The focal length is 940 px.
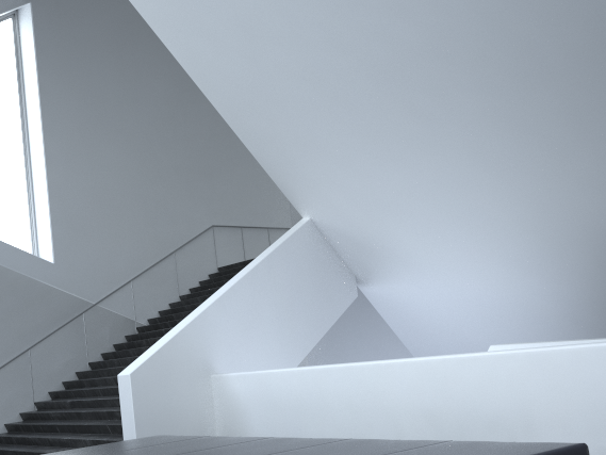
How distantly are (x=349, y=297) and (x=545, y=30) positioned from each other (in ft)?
32.1

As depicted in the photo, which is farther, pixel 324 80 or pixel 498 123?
pixel 324 80

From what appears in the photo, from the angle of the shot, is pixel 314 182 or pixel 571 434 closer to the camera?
pixel 571 434

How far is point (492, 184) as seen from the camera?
12892mm

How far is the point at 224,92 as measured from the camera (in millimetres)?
15151

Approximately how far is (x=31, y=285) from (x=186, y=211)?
5.22 metres

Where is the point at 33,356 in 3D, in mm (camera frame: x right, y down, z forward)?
(-5561, 2660, 19257)

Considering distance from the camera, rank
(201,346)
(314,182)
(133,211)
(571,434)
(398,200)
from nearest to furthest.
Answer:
(571,434), (201,346), (398,200), (314,182), (133,211)

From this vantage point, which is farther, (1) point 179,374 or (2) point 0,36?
(2) point 0,36

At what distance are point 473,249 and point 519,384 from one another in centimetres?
568

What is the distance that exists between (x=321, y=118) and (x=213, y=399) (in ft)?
14.7

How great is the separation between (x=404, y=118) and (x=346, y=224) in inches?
180

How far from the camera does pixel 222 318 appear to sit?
48.1 feet

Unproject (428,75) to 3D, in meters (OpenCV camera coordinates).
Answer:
(1.51, -1.84, 11.49)

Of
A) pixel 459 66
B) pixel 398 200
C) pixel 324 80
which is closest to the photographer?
pixel 459 66

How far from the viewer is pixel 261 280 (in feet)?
52.1

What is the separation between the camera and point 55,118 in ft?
68.2

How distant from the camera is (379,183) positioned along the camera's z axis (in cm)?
1483

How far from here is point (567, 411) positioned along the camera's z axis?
898 cm

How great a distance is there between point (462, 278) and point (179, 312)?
780 cm

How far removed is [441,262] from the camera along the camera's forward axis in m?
16.1

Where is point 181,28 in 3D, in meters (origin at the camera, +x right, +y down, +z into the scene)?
(-1.82, -2.98, 14.07)

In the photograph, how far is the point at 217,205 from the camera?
24626 millimetres
